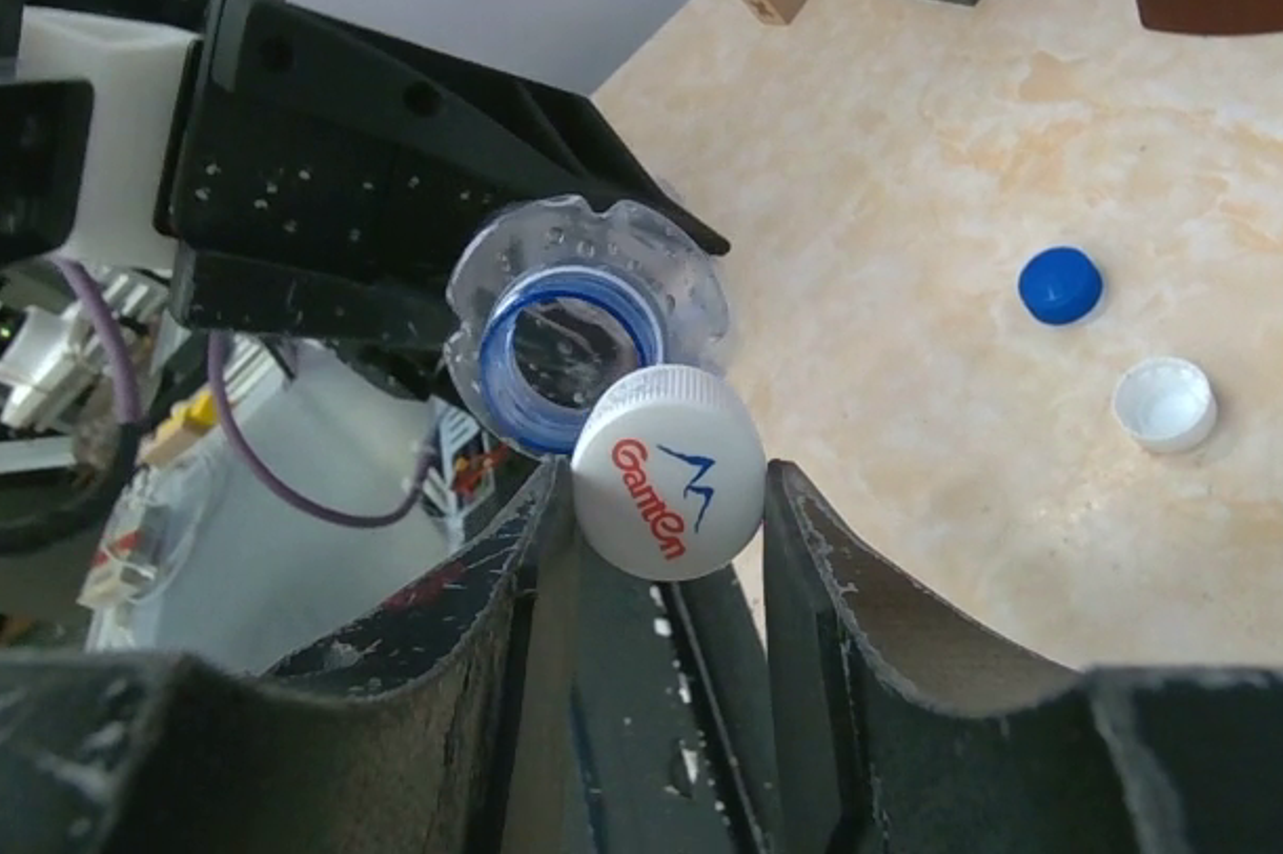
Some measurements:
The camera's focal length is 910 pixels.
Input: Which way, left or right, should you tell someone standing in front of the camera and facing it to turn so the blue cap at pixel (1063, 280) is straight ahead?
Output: Left
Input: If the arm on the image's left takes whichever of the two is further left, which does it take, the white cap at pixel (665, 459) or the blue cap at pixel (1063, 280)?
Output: The white cap
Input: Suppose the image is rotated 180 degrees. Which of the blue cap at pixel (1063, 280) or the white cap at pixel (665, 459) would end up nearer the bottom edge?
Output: The blue cap
